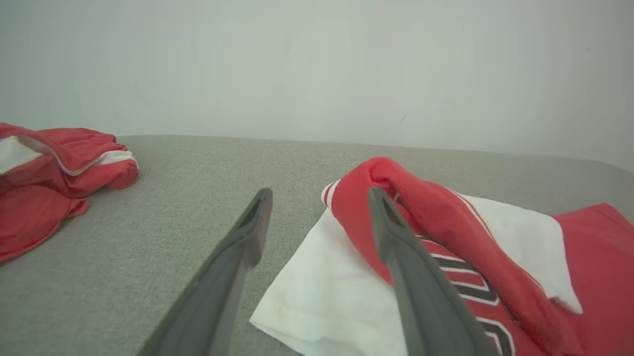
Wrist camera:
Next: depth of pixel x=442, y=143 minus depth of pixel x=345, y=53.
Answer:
11.3 centimeters
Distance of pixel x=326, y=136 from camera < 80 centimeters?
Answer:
yes
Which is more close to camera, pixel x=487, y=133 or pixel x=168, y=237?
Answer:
pixel x=168, y=237
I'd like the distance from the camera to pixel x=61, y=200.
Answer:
21.6 centimeters
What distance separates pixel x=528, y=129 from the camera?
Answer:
56.6 centimeters
